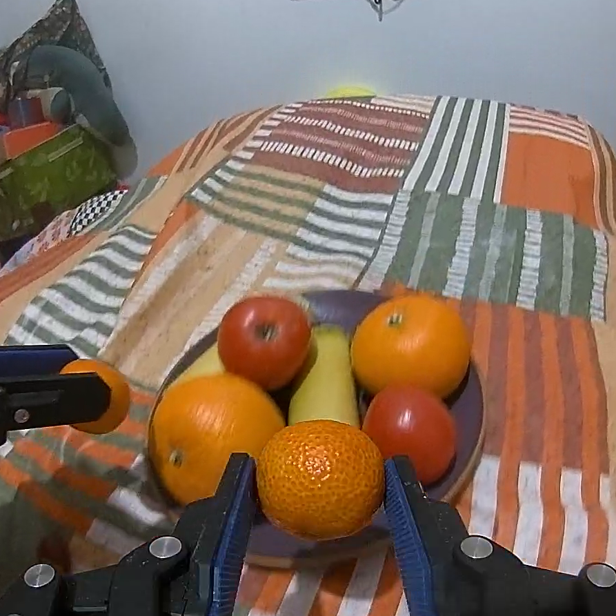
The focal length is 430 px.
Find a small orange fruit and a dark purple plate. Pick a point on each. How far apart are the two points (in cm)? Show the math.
Small orange fruit: pixel (319, 472), depth ≈ 10.5 cm
Dark purple plate: pixel (272, 546), depth ≈ 17.7 cm
Gap in the image plane ≈ 5.8 cm
Depth gap = 17.7 - 10.5 = 7.2 cm
Straight-line distance = sqrt(gap in the image plane^2 + depth gap^2) = sqrt(5.8^2 + 7.2^2) = 9.2 cm
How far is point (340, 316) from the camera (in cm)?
28.0
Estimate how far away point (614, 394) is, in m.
0.21
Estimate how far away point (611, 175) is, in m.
0.40
